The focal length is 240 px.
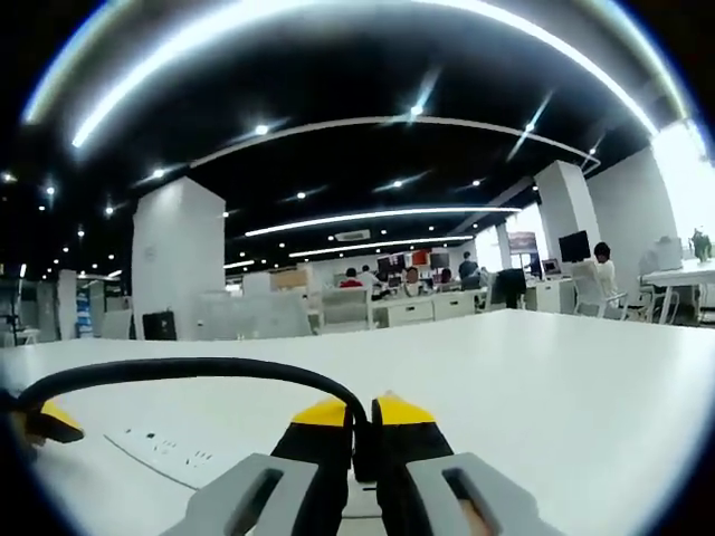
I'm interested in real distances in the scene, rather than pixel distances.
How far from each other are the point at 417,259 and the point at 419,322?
2.90m

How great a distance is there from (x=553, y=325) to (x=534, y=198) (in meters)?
5.75

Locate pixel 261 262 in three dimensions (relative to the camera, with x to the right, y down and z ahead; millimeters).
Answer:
(-2114, -434, 4737)

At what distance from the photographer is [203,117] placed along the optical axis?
1.73 metres

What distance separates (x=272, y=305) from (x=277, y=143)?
2749mm

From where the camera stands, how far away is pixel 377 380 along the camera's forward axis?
11.75 inches

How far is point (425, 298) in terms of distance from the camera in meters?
2.06

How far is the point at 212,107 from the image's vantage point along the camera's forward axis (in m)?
1.64

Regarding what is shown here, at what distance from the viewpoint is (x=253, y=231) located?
453.2cm

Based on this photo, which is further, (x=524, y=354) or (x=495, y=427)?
(x=524, y=354)

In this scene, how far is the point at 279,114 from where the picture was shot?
2.09 meters

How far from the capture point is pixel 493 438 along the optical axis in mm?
127

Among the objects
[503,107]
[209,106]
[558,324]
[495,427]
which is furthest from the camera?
[503,107]

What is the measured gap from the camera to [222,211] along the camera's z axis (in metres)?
3.00

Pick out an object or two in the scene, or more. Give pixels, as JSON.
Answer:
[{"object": "black data cable", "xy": [179, 369]}]

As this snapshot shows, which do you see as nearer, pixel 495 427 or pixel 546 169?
pixel 495 427

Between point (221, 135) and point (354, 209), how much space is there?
3.09m

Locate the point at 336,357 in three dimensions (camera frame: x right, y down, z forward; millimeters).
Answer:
(-46, 142, 434)
